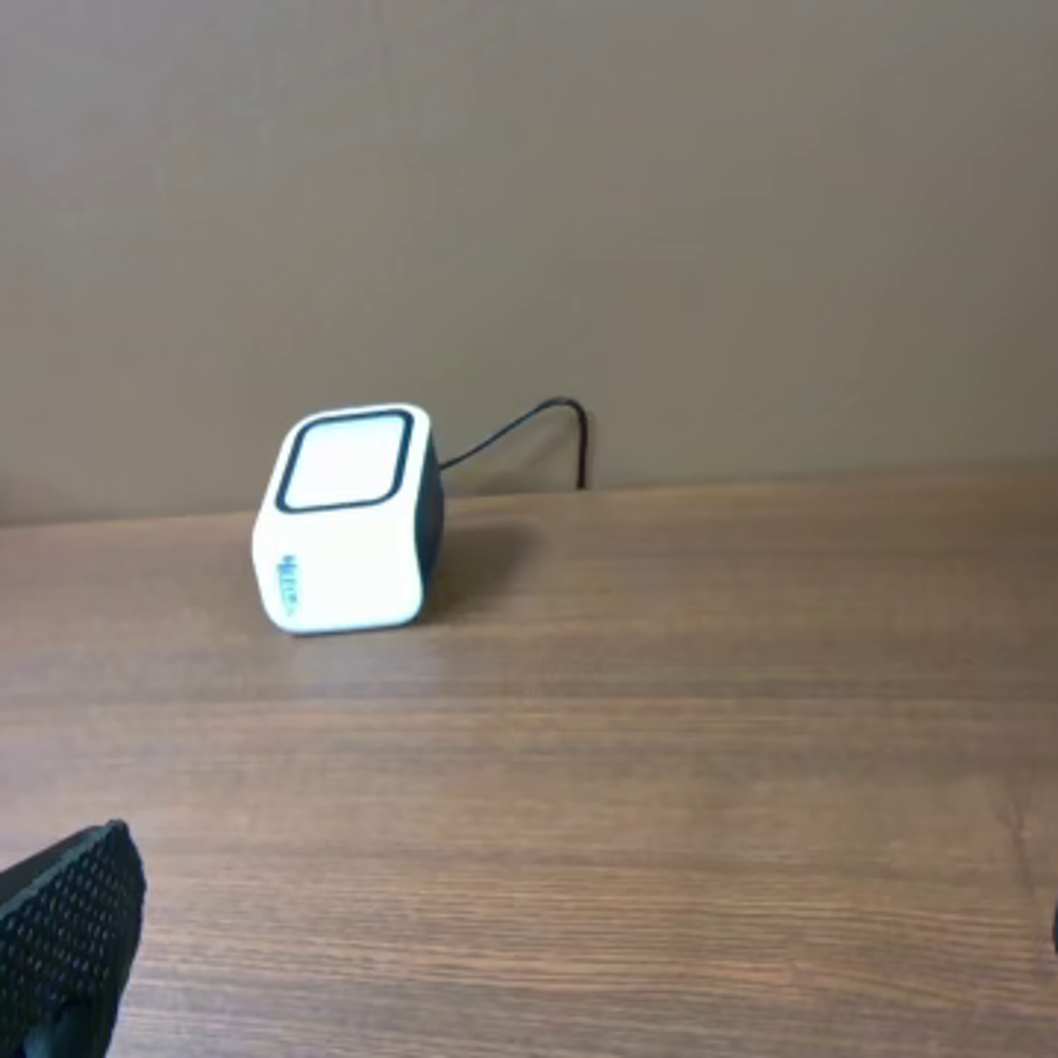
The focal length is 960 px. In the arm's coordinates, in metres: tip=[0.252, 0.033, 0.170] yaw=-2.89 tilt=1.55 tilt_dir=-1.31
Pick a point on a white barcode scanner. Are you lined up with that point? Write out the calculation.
White barcode scanner: at (351, 524)
Going straight down, the gripper lands: below the image
Gap right in the image ≈ -0.149 m
Gap up in the image ≈ 0.375 m
Image right, in the arm's axes = (cos(yaw), sin(yaw)) = (cos(-2.89), sin(-2.89)) = (-0.969, -0.249)
Image up, in the arm's axes = (-sin(yaw), cos(yaw)) = (0.249, -0.969)
Move = gap right × image right + gap up × image up = -0.149 × (-0.969, -0.249) + 0.375 × (0.249, -0.969) = (0.238, -0.326) m
New position = tip + move = (0.252, 0.033) + (0.238, -0.326) = (0.490, -0.293) m
Length of the move = √(0.238² + (-0.326)²) = 0.404 m
Lined up (within 0.02 m)? 0.404 ≥ 0.02, so no
